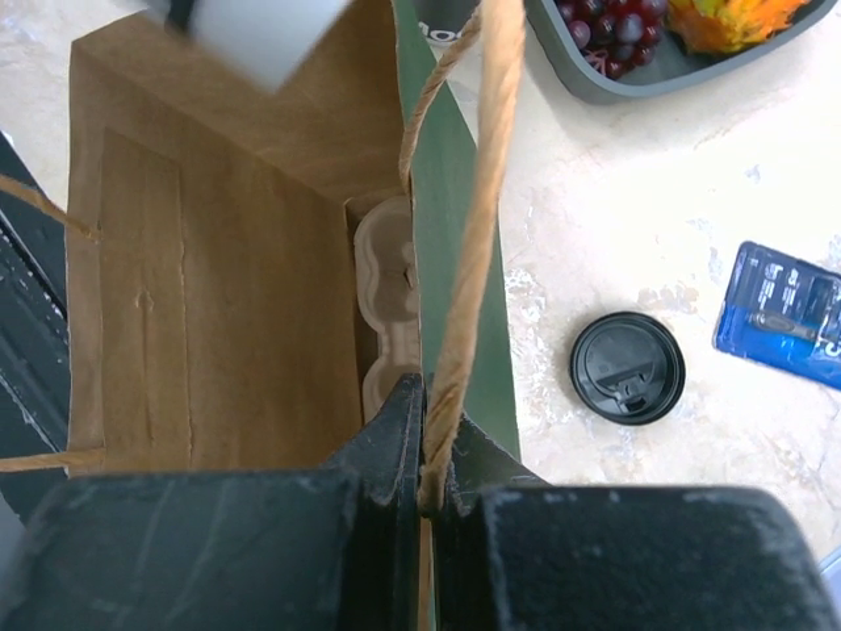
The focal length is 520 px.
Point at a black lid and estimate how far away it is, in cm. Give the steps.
Location: (626, 364)
Opposite edges: (606, 316), (648, 422)
Apparent size = √((648 − 606)² + (422 − 316)²) = 114 px
Physical size ≈ 9.3 cm
Distance from the camera = focal length × physical size / apparent size = 520 × 9.3 / 114 = 42.4 cm
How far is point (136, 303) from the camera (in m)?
0.19
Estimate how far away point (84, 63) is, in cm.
17.3
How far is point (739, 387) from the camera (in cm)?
46.9
